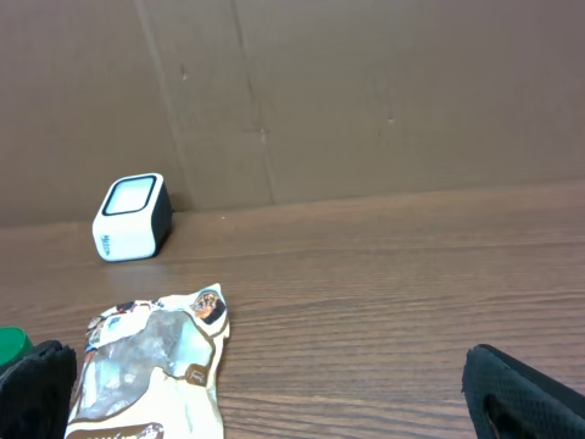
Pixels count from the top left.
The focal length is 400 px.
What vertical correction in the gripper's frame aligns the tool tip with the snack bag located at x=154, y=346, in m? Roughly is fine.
Move the gripper 0.18 metres down.

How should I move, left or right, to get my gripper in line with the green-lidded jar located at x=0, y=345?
Should be left.

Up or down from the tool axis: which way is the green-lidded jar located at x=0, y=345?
Go down.

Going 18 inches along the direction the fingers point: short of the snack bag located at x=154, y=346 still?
No.

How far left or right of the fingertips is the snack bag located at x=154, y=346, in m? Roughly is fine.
0.11 metres left, more or less.

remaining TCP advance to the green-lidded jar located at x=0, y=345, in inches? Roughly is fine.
Roughly 6 inches.

